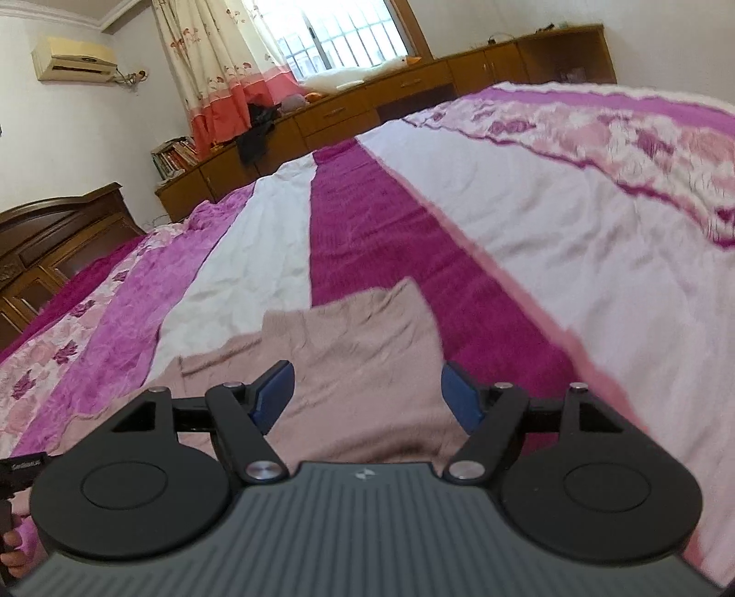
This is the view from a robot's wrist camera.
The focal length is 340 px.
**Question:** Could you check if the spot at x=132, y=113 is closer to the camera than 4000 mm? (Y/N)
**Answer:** Y.

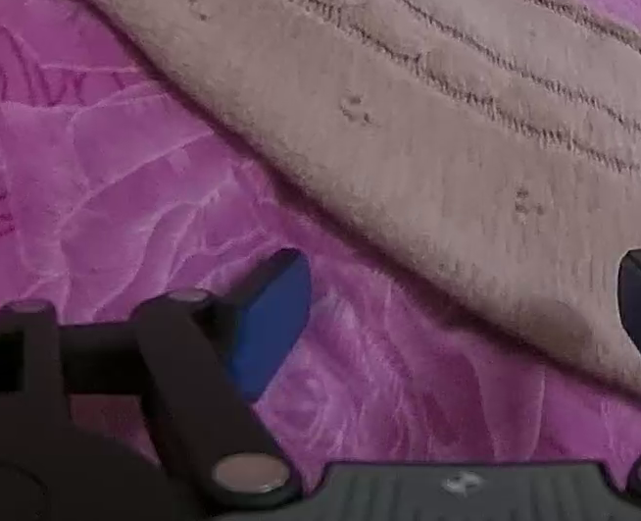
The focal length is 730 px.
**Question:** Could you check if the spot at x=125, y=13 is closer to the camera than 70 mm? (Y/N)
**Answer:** N.

